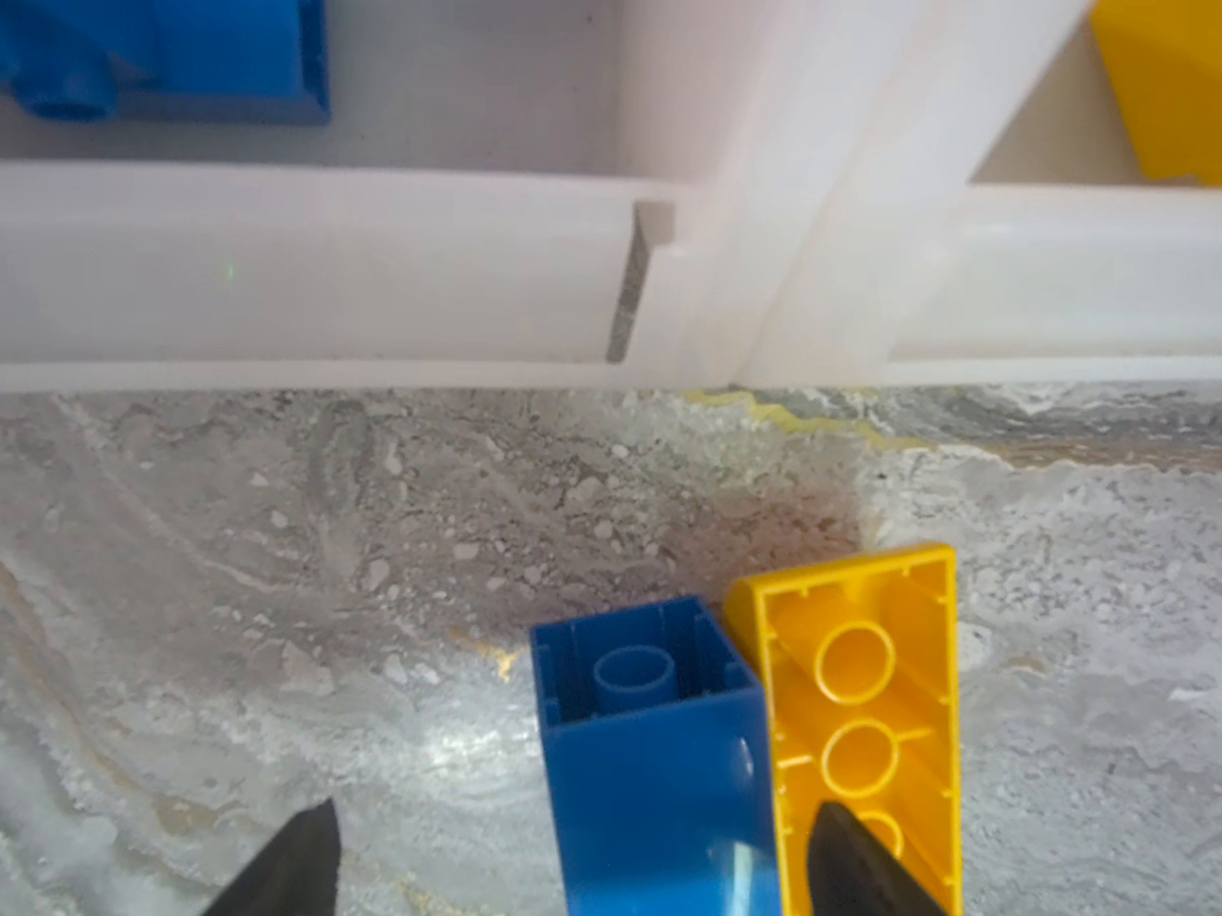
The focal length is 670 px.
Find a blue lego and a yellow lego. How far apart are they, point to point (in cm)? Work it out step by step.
Blue lego: at (651, 699), depth ≈ 9.7 cm
Yellow lego: at (843, 632), depth ≈ 10.6 cm
Gap in the image plane ≈ 3.2 cm
Depth gap = 10.6 − 9.7 = 0.9 cm
Total distance = √(gap in the image plane² + depth gap²) = √(3.2² + 0.9²) = 3.3 cm
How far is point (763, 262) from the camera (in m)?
0.066
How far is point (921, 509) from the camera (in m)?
0.125
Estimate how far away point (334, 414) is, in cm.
11.0
